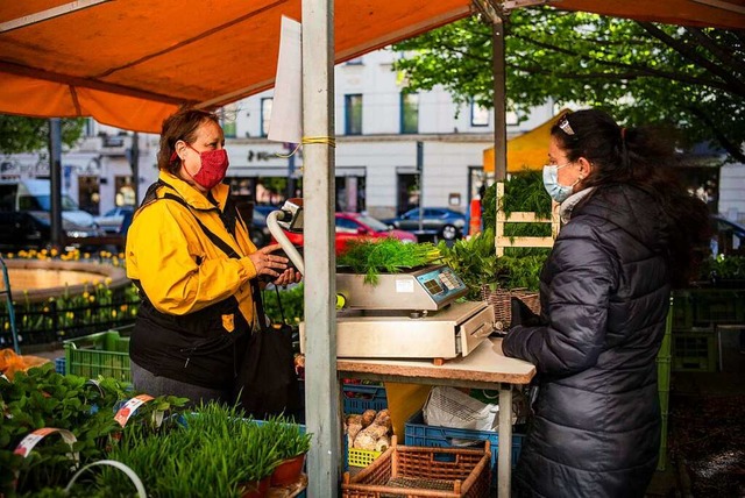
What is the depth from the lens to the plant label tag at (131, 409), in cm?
269.1
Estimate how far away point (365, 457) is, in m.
3.861
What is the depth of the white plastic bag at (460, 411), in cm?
371.9
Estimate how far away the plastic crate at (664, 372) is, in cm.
488.7
